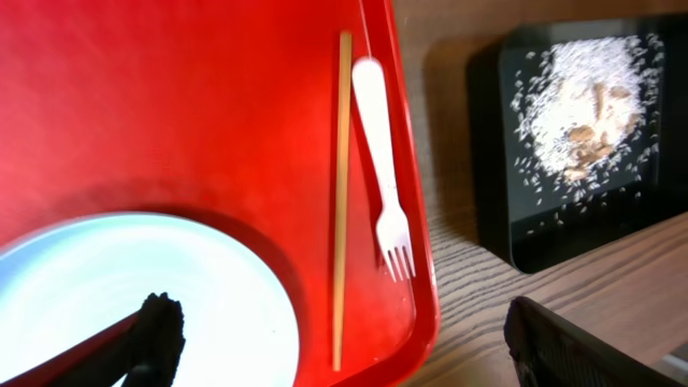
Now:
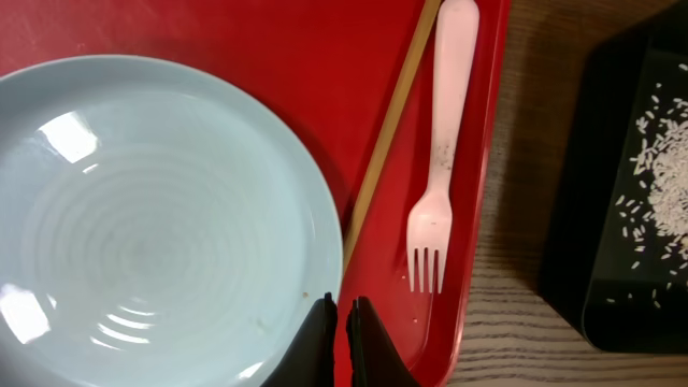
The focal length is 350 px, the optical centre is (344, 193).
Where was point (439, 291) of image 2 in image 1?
[413, 275]
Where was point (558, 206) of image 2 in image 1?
[477, 182]
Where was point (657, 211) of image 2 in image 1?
[543, 159]
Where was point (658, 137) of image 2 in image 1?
[529, 108]
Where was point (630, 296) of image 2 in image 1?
[542, 223]
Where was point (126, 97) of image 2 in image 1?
[140, 224]
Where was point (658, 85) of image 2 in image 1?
[518, 72]
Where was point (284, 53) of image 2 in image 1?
[247, 145]
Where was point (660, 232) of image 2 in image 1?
[549, 173]
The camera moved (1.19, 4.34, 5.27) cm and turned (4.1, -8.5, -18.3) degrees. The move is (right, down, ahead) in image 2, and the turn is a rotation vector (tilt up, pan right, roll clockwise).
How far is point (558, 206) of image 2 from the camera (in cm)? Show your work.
Same point in image 1: (477, 182)
Lens distortion: small
With the camera's turn undone = (477, 182) rotated by (-4.1, 8.5, 18.3) degrees = (533, 261)
Parallax in y = 261 - 206 = 55 px
Pixels from centre = 261 - 193 = 68 px
Depth = (focal length × move down - pixels from centre × move ahead) / parallax = (350 × 4.34 - 68 × 5.27) / 55 = (1519 - 358.36) / 55 = 1160.64 / 55 = 21.1 cm
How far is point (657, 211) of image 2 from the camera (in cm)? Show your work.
Same point in image 1: (543, 159)
Lens distortion: small
With the camera's turn undone = (543, 159) rotated by (-4.1, 8.5, 18.3) degrees = (615, 261)
Parallax in y = 261 - 211 = 50 px
Pixels from centre = 261 - 193 = 68 px
Depth = (focal length × move down - pixels from centre × move ahead) / parallax = (350 × 4.34 - 68 × 5.27) / 50 = (1519 - 358.36) / 50 = 1160.64 / 50 = 23.2 cm
